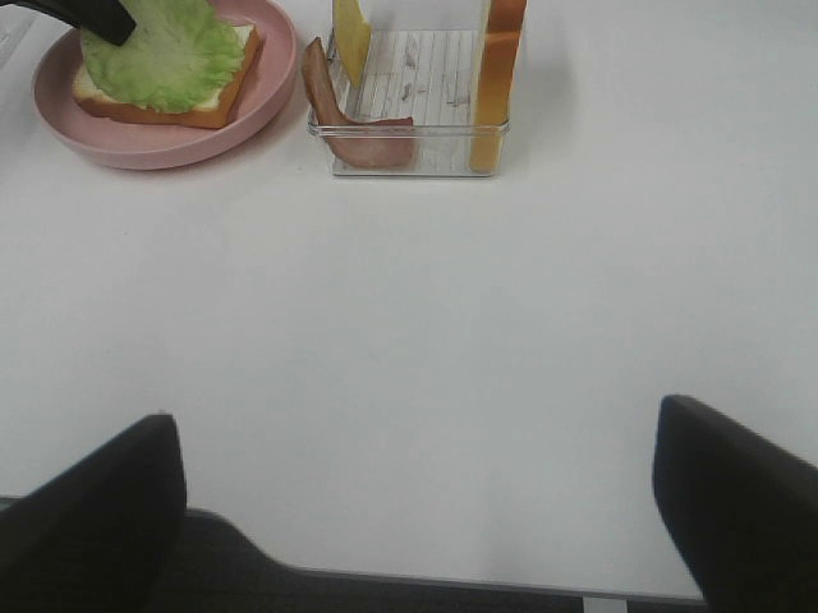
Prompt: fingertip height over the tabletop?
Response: approximately 21.0 cm

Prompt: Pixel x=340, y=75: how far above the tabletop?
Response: approximately 2.4 cm

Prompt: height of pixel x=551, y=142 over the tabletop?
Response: approximately 0.0 cm

